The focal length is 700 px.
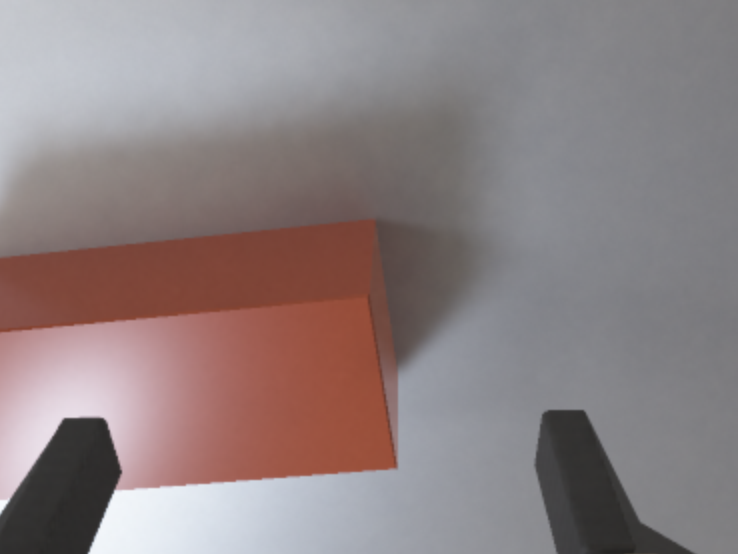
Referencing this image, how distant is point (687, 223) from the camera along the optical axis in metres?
0.184

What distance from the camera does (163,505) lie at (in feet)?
0.807

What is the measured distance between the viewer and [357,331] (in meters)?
0.158

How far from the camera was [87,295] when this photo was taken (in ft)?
0.561

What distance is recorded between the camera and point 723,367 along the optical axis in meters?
0.207

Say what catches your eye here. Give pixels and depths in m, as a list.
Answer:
- block (165, 357): 0.164 m

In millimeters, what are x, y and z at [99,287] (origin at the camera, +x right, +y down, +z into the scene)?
(-66, 3, 174)

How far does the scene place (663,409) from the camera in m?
0.216

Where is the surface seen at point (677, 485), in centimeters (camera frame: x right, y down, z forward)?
(10.5, 7.1, 23.2)

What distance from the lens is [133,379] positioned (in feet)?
0.549

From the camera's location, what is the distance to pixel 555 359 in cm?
20.8

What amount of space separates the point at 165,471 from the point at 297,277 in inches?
2.55

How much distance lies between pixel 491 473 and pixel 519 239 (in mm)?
88
